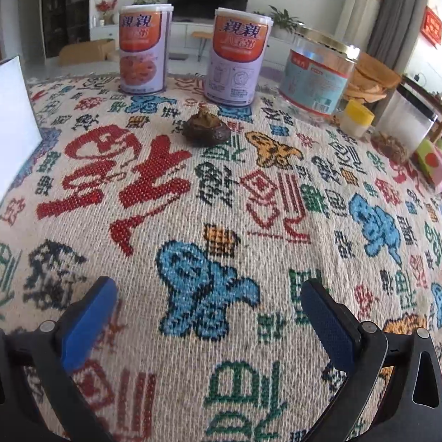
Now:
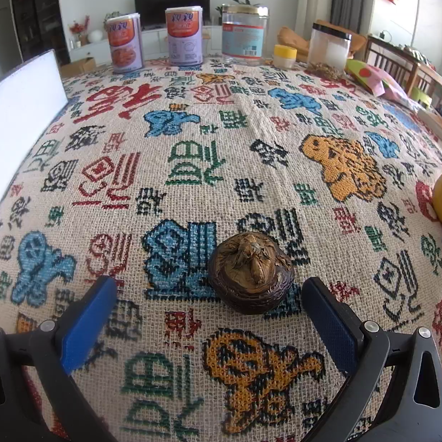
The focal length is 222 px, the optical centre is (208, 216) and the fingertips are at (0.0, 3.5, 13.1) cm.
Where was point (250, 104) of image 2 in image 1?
[332, 249]
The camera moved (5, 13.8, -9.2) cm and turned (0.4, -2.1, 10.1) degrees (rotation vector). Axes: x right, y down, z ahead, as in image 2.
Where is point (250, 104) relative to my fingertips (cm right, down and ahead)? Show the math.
In image 1: (332, 249)
Lens distortion: too large to triangulate
Depth by eye ≈ 23.1 cm
Right of the camera ≈ 5.0 cm
Down from the camera ≈ -12.9 cm
From the fingertips = (right, down, depth) − fingertips = (5.0, -12.9, 23.1) − (0.0, 3.5, 13.1) = (5.0, -16.4, 10.0) cm
Between the fingers? no
